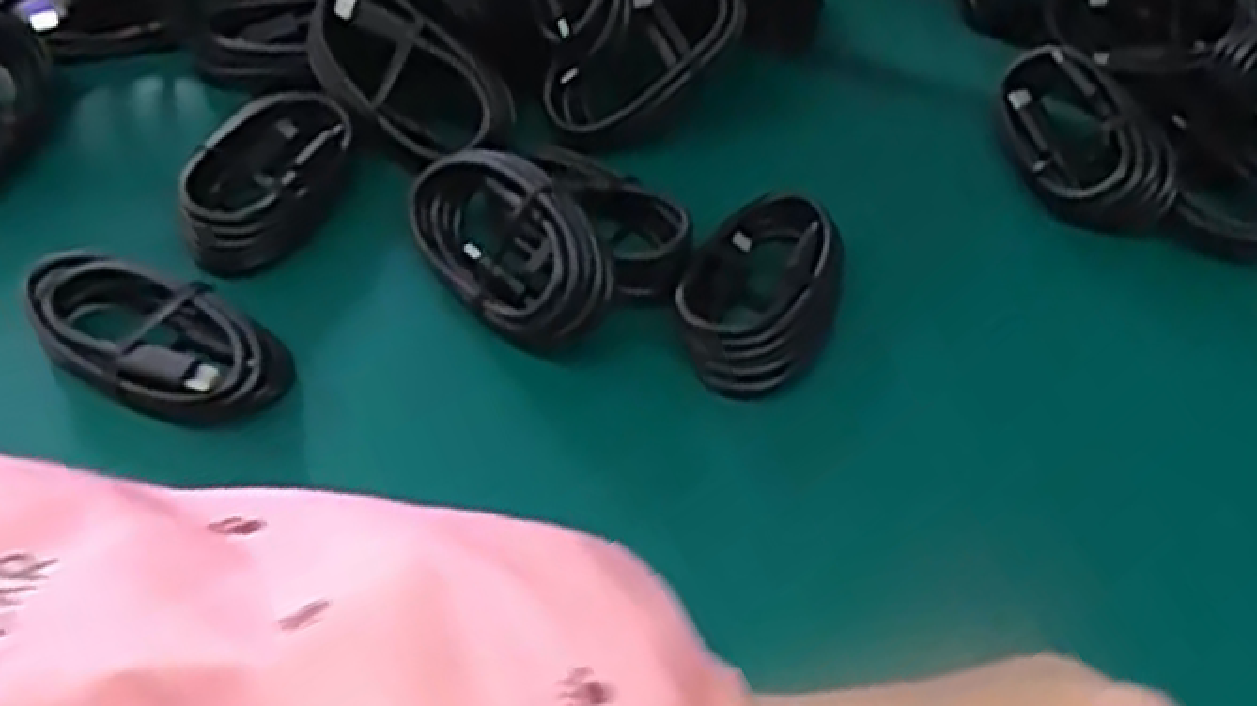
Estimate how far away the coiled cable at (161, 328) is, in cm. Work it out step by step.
Edge pixels: (25, 300), (291, 388)
Physical span ≈ 8.1 cm
Apparent span = √((291 − 25)² + (388 − 300)²) = 280 px
Focal length ≈ 1290 px
Distance = focal length × physical span ÷ apparent span = 1290 × 8.1 ÷ 280 = 37.3 cm
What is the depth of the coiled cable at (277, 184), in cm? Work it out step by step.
Edge pixels: (194, 260), (345, 111)
Physical span ≈ 6.8 cm
Apparent span = √((345 − 194)² + (260 − 111)²) = 212 px
Distance = focal length × physical span ÷ apparent span = 1290 × 6.8 ÷ 212 = 41.4 cm
